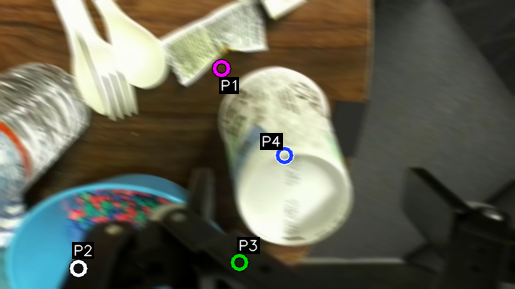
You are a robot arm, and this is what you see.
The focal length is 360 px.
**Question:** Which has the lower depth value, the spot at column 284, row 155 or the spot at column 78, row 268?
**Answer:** spot at column 78, row 268

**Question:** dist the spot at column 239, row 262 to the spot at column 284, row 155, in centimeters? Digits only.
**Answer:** 9.8

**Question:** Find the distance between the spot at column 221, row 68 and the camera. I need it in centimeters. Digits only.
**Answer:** 28.0

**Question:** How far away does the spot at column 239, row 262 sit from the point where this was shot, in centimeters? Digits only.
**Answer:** 8.7

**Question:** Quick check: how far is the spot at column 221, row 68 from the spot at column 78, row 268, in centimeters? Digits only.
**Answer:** 21.1

